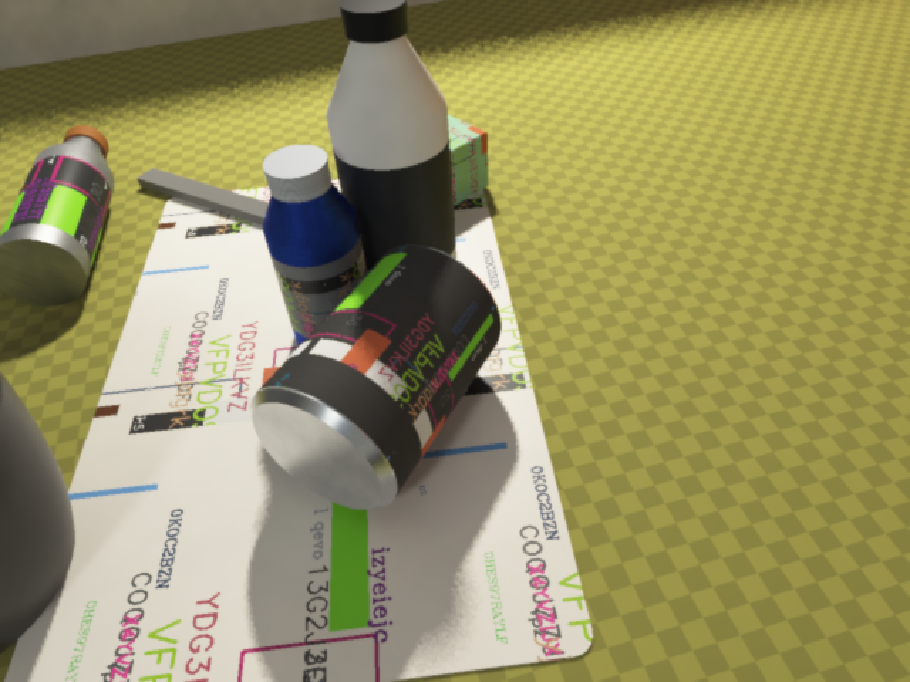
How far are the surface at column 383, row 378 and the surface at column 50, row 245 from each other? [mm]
About 249 mm
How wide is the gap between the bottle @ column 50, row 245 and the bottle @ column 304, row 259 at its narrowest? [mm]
About 134 mm
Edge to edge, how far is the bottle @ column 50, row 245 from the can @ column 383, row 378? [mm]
About 182 mm
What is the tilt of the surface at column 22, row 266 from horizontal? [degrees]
About 90°
